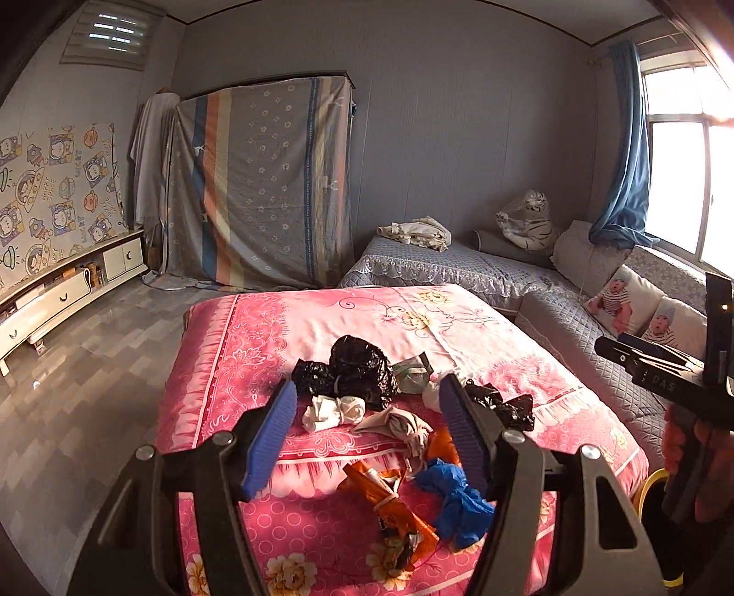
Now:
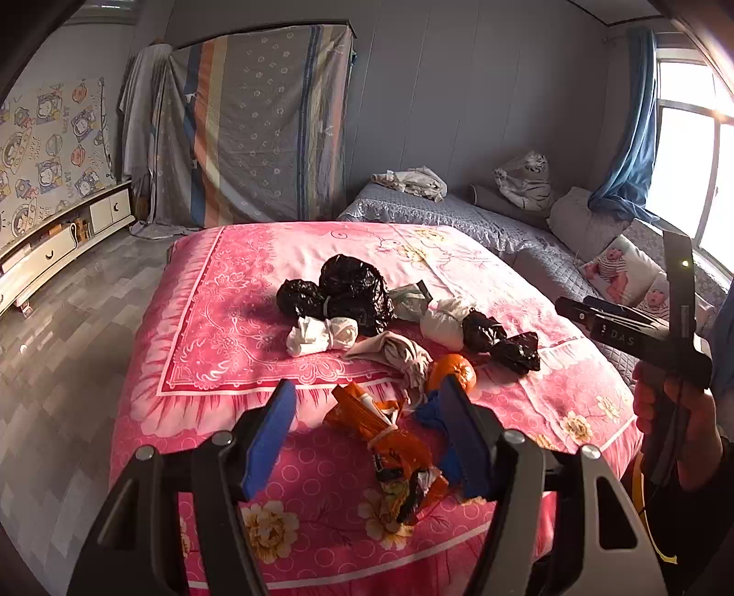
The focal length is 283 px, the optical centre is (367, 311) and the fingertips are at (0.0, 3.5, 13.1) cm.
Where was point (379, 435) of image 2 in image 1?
[382, 501]
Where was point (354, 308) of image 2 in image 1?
[362, 388]
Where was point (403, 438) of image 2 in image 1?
[401, 506]
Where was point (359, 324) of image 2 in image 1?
[366, 402]
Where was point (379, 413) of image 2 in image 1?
[382, 483]
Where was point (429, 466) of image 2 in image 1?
[419, 528]
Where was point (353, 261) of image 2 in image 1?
[359, 343]
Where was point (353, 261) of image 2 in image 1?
[359, 342]
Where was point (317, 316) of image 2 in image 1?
[329, 394]
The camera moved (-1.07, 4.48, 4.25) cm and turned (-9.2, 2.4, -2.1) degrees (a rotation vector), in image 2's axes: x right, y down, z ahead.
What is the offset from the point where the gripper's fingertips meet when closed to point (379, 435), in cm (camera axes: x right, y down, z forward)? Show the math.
In image 1: (382, 501)
Lens distortion: large, but it has little effect on this depth
With the camera's turn undone = (382, 501) rotated by (9.2, -2.4, 2.1) degrees = (364, 441)
Disparity in x = 364 - 379 = -15 px
Pixels from centre = 364 - 367 = -3 px
Depth = (focal length × move right - pixels from centre × move ahead) / disparity = (283 × (-1.07) - (-3) × 4.25) / (-15) = (-302.81 - (-12.75)) / (-15) = -290.06 / (-15) = 19.3 cm
Right of the camera ≈ 0.9 cm
Down from the camera ≈ 9.0 cm
Offset = (right, down, depth) - fingertips = (0.9, 9.0, 19.3) - (0.0, 3.5, 13.1) = (0.9, 5.5, 6.2) cm
Between the fingers? no
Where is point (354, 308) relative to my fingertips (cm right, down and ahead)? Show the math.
In image 1: (362, 388)
Lens distortion: small
With the camera's turn undone = (362, 388) rotated by (9.2, -2.4, 2.1) degrees = (349, 341)
Disparity in y = 341 - 308 = 33 px
Pixels from centre = 341 - 311 = 30 px
Depth = (focal length × move down - pixels from centre × move ahead) / disparity = (283 × 4.48 - 30 × 4.25) / 33 = (1267.84 - 127.5) / 33 = 1140.34 / 33 = 34.6 cm
Right of the camera = (x - centre x) × depth / focal length = (354 - 367) × 34.6 / 283 = -1.6 cm
Down from the camera = (y - centre y) × depth / focal length = (308 - 311) × 34.6 / 283 = -0.4 cm
Offset = (right, down, depth) - fingertips = (-1.6, -0.4, 34.6) - (0.0, 3.5, 13.1) = (-1.6, -3.9, 21.5) cm
Between the fingers? no
